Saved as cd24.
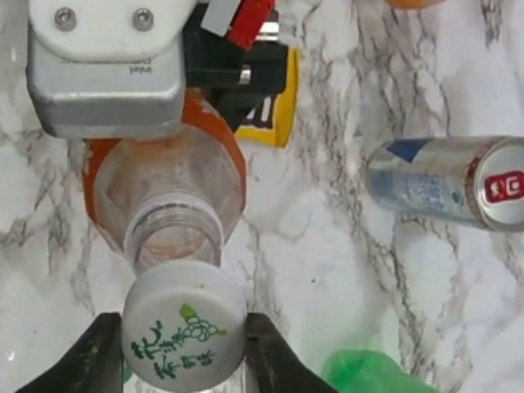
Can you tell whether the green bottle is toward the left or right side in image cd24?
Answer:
Right.
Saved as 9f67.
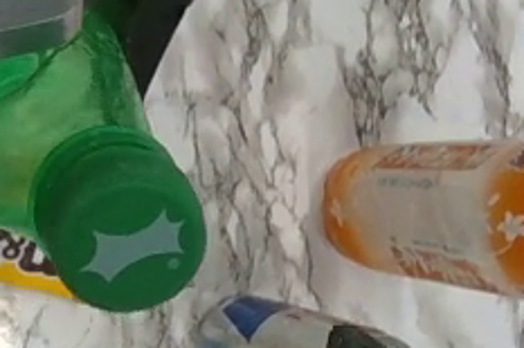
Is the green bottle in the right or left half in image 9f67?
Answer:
Left.
